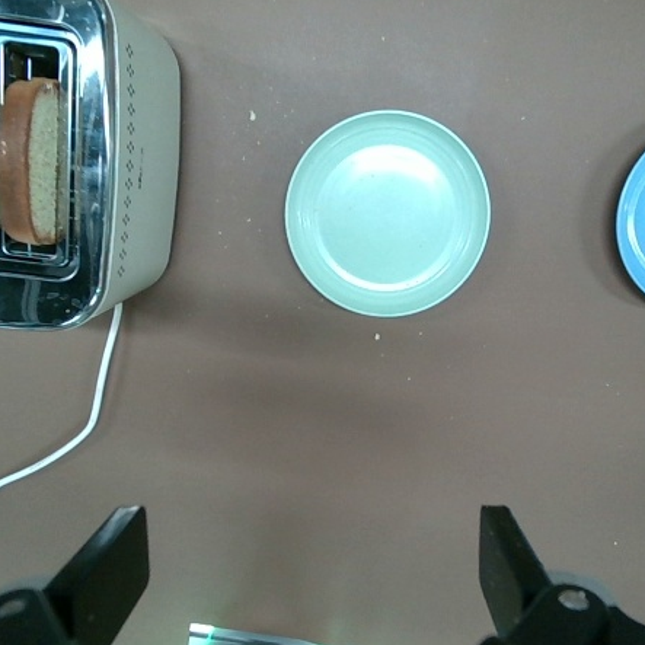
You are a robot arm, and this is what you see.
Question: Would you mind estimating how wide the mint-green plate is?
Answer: Roughly 198 millimeters.

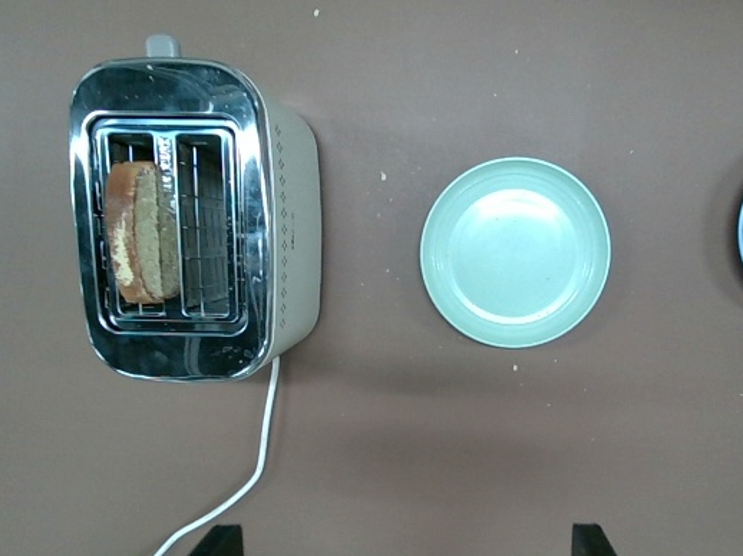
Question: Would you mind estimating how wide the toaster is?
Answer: Roughly 208 millimeters.

